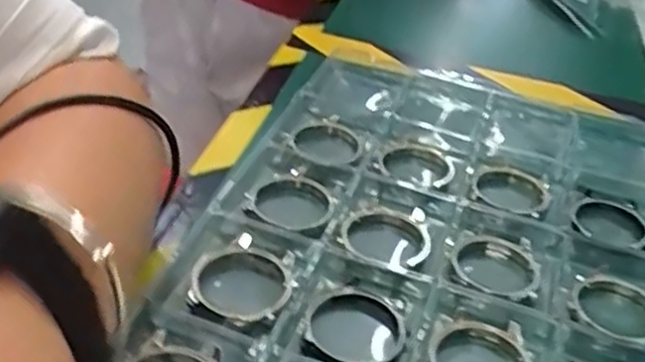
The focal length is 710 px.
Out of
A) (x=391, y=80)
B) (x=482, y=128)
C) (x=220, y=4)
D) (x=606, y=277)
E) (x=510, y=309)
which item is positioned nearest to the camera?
(x=510, y=309)

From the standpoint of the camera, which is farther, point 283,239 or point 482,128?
point 482,128

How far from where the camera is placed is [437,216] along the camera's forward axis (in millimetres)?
403

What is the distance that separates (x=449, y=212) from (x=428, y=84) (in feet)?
0.49

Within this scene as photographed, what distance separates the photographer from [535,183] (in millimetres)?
436

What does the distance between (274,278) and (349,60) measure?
0.810 feet

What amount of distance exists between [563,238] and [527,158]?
78mm

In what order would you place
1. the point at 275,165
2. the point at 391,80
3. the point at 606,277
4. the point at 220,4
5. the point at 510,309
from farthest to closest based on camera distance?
the point at 220,4, the point at 391,80, the point at 275,165, the point at 606,277, the point at 510,309

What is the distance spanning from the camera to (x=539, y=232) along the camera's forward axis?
0.40 m

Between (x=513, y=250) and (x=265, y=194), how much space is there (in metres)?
0.14

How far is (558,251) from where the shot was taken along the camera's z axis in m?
0.39

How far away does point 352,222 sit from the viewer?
0.39 metres

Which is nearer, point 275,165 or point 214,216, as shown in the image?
point 214,216

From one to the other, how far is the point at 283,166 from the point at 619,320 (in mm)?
200

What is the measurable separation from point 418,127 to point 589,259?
5.50 inches

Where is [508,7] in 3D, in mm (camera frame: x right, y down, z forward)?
(235, -220, 900)

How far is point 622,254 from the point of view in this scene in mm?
387

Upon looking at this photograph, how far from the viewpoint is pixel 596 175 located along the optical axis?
1.454ft

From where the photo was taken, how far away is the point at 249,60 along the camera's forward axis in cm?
86.6

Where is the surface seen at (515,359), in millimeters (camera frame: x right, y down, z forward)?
(88, 82, 324)

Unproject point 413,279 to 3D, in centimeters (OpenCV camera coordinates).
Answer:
(4.5, 4.9, 35.3)

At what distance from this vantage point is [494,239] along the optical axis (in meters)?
0.39

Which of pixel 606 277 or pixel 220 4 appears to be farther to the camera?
pixel 220 4
